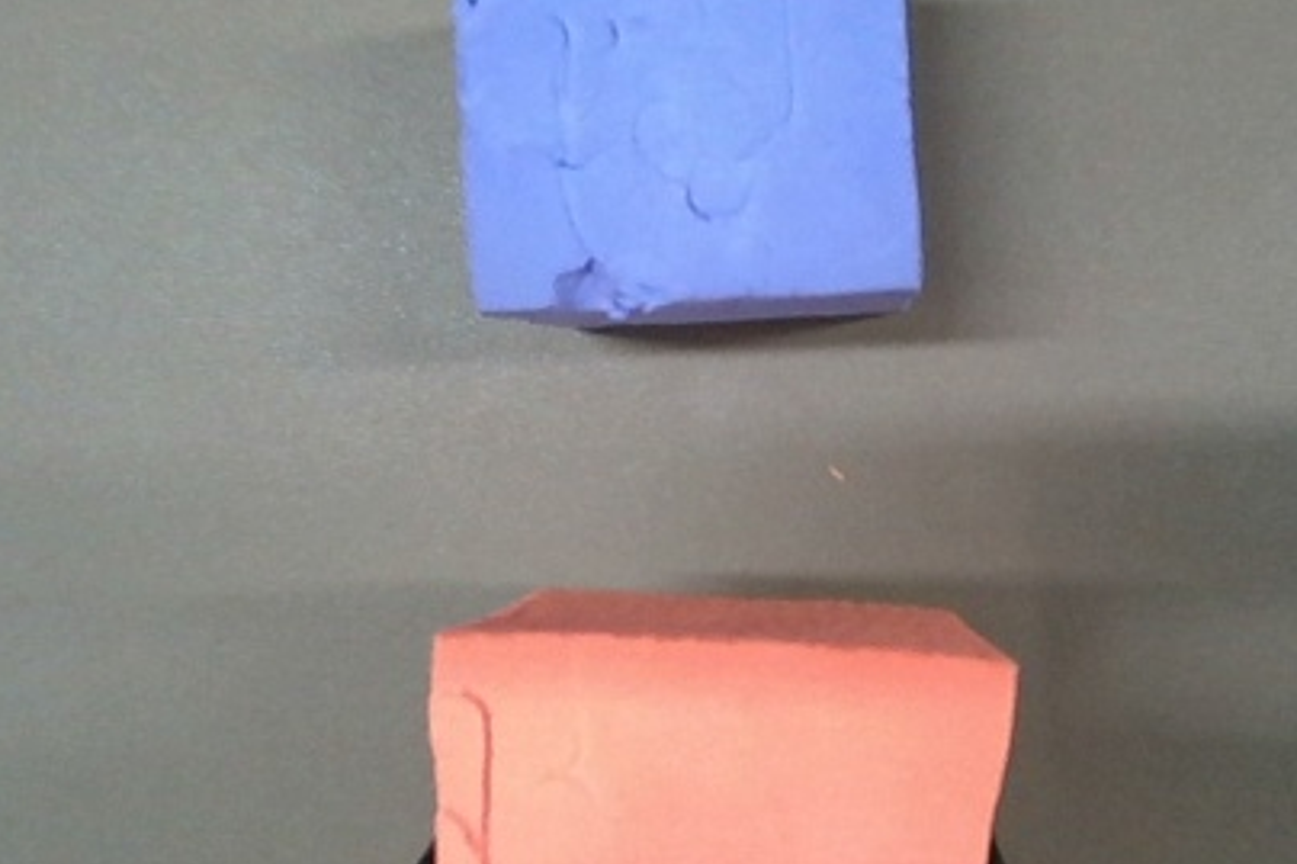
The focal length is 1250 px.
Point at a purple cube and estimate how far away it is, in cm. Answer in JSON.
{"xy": [685, 85], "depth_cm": 16.7}
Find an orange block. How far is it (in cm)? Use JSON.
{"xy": [717, 862], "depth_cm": 13.7}
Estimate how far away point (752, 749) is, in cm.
13.5
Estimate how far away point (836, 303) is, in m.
0.182
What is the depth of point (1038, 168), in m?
0.223
